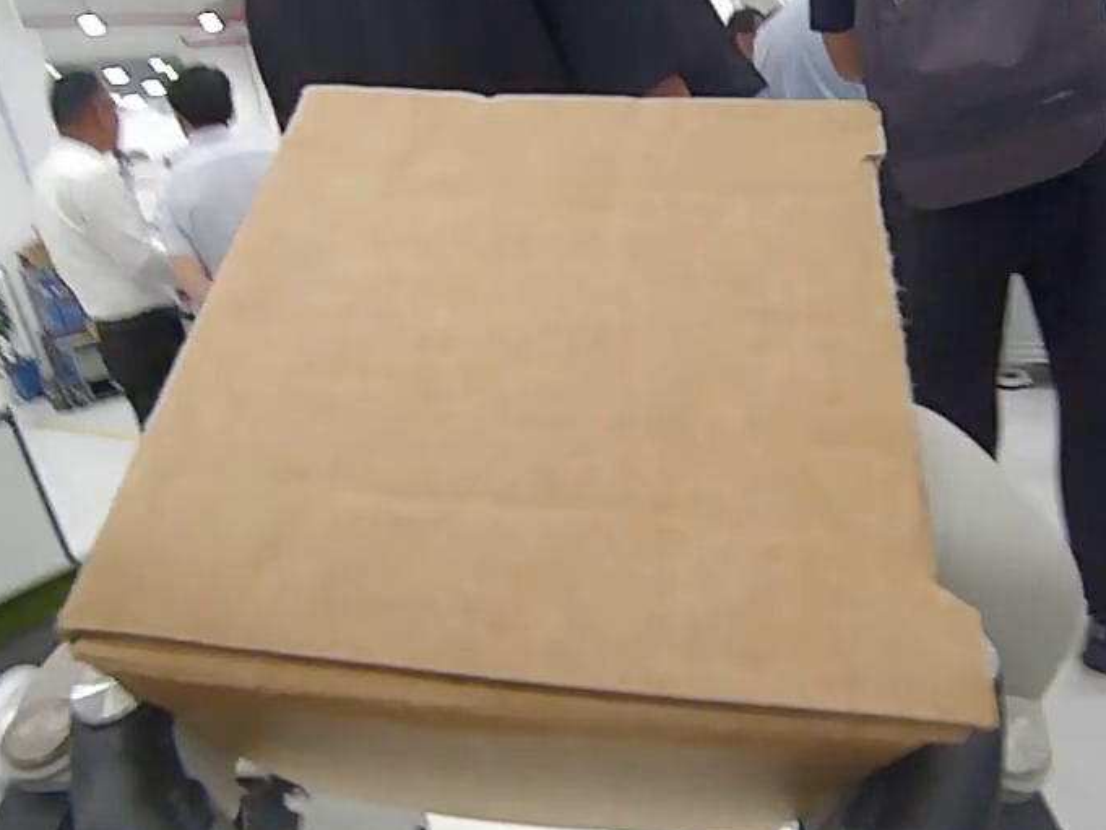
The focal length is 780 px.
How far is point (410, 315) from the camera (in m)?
0.092
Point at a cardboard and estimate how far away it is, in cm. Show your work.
Location: (520, 494)
Endpoints: (139, 450), (919, 473)
Apparent span = sqrt((919 - 139)**2 + (473 - 450)**2) = 780 px
True span ~ 8.1 cm
Distance from the camera = focal length * true span / apparent span = 780 * 8.1 / 780 = 8.1 cm
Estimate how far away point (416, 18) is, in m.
0.696
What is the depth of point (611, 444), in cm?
8.1
